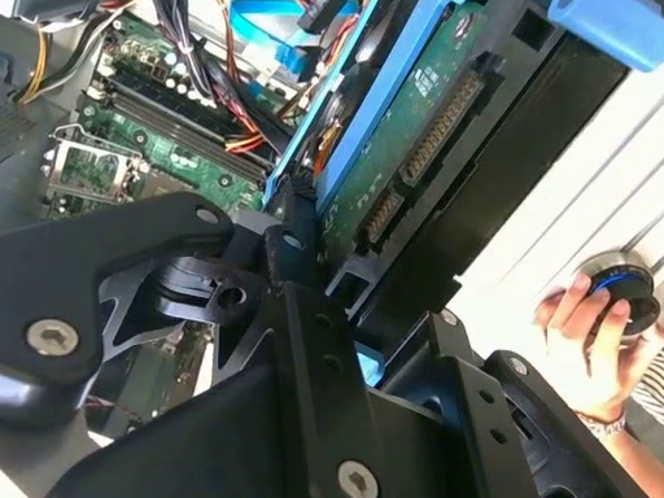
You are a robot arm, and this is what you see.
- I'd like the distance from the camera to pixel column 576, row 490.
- Estimated at 94 mm.
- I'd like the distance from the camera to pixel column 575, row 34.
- Estimated at 95 mm.
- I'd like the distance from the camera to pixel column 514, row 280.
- Estimated at 506 mm.
